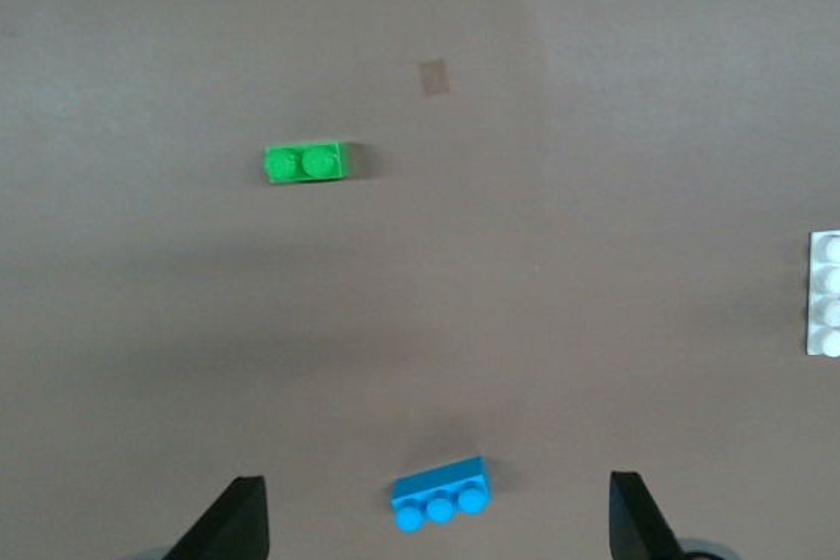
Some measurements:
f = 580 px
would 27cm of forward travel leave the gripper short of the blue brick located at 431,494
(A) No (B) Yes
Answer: (B)
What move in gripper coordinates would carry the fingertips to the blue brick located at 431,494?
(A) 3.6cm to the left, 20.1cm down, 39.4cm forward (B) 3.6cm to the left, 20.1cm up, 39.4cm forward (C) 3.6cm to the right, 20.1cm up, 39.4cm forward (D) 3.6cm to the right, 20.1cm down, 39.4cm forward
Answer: (A)
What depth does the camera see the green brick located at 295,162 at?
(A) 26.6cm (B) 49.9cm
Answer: (B)
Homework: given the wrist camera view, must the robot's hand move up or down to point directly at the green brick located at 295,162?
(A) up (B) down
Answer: (A)
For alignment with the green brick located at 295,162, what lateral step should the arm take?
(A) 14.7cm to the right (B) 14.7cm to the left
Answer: (B)
